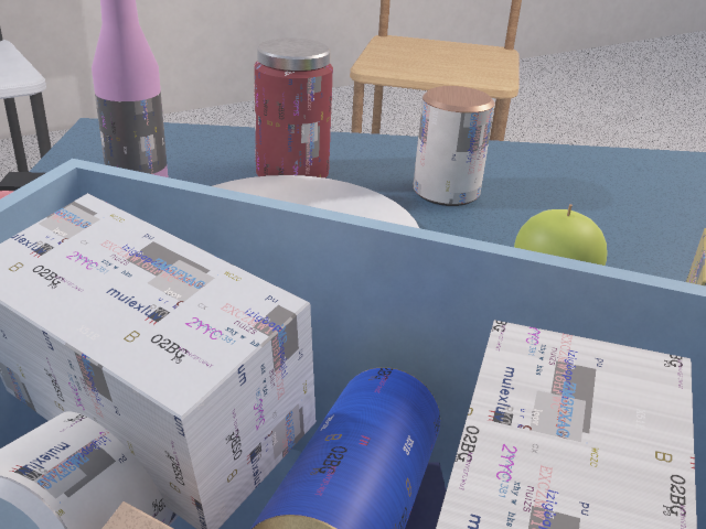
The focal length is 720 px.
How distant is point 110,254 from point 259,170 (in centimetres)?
50.6

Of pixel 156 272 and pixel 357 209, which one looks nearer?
pixel 156 272

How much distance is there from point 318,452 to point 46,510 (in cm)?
10.4

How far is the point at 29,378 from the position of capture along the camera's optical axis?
30.2 centimetres

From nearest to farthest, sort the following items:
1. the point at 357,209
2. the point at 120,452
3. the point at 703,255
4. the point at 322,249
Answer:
the point at 120,452, the point at 322,249, the point at 703,255, the point at 357,209

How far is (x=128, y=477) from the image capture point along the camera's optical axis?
267 millimetres

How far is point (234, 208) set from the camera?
0.38m

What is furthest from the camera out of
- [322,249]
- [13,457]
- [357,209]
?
[357,209]

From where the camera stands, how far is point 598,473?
0.648 feet

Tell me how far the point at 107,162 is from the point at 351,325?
41.1cm

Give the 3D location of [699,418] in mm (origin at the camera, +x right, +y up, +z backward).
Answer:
(168, -75, -351)

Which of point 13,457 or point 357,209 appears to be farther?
point 357,209

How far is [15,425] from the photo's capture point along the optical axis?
396mm

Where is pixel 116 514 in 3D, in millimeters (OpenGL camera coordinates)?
(-76, -80, -232)

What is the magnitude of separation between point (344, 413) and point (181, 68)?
8.752 feet

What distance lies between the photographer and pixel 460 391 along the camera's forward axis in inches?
15.34

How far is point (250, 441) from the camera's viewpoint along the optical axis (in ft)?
0.90

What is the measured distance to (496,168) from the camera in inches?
34.14

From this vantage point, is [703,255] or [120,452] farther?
[703,255]

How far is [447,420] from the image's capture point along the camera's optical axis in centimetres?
40.2

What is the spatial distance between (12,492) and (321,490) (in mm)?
103

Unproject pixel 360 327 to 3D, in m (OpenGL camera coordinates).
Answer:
(0.004, -0.034, -0.390)

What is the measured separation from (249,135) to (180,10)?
6.508ft
